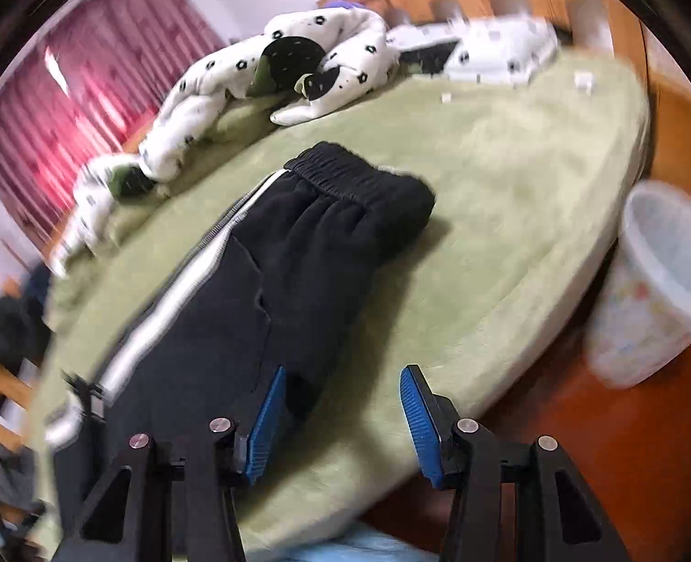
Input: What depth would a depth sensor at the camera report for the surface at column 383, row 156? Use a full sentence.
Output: The depth of the surface at column 383, row 156 is 309 mm.
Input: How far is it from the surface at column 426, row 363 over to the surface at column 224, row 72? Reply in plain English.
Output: Straight-line distance, the surface at column 426, row 363 to the surface at column 224, row 72: 700 mm.
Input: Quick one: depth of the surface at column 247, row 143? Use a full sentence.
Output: The distance from the camera to the surface at column 247, row 143 comes out to 643 mm.
